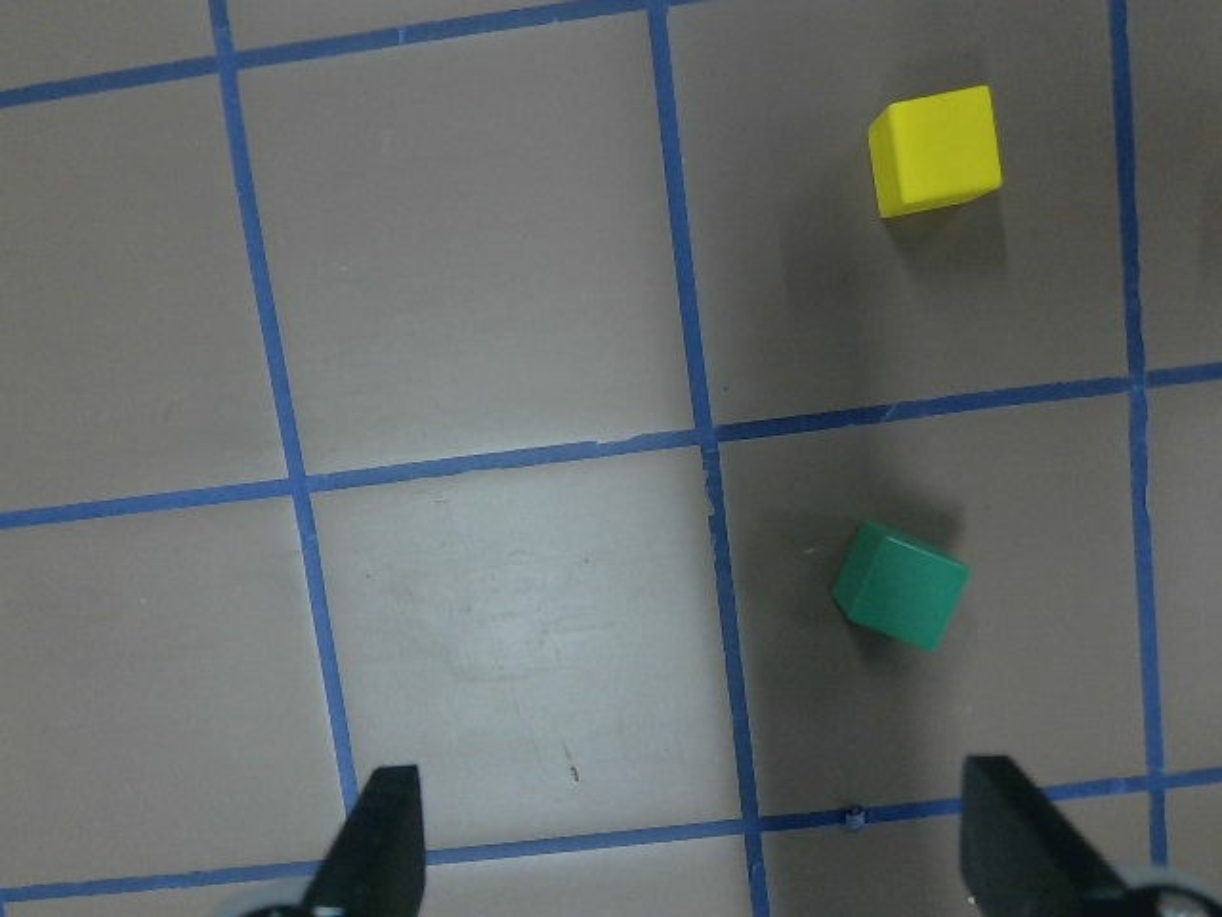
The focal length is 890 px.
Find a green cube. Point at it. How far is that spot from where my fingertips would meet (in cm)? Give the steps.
Where the fingertips would meet: at (684, 779), depth ≈ 16.0 cm
Green cube: at (898, 587), depth ≈ 46.2 cm
Forward = object depth − fingertip depth = 46.2 − 16.0 = 30.2 cm
Right of the fingertips ≈ 13.5 cm
Down from the fingertips ≈ 0.8 cm
Straight-line distance = √(forward² + right² + down²) = √(30.2² + 13.5² + 0.8²) = 33.1 cm
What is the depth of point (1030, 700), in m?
0.52
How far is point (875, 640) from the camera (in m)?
0.52
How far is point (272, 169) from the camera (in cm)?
49.8
